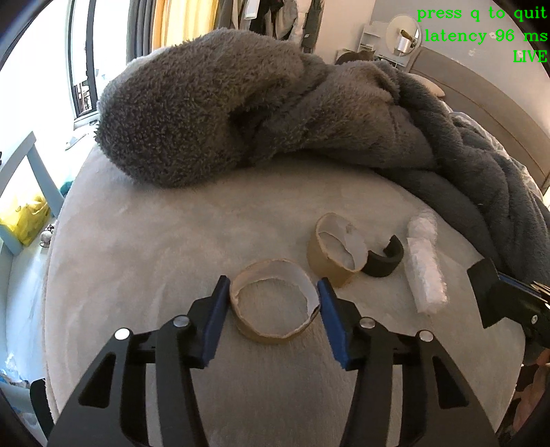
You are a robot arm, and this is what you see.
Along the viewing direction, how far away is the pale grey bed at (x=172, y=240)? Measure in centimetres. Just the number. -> 13.7
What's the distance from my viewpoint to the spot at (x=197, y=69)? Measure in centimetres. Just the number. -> 10.2
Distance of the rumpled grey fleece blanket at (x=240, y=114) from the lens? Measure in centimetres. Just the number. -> 14.5
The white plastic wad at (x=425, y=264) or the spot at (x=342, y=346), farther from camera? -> white plastic wad at (x=425, y=264)
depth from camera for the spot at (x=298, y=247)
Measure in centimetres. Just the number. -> 16.0
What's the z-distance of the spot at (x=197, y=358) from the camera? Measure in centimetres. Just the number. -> 6.1
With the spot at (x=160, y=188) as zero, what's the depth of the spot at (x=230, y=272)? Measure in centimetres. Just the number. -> -3.7
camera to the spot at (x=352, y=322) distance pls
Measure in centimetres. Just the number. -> 7.8
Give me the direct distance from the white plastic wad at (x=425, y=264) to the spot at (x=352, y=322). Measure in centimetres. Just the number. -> 10.1
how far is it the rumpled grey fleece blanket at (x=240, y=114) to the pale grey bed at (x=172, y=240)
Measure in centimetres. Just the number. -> 10.8
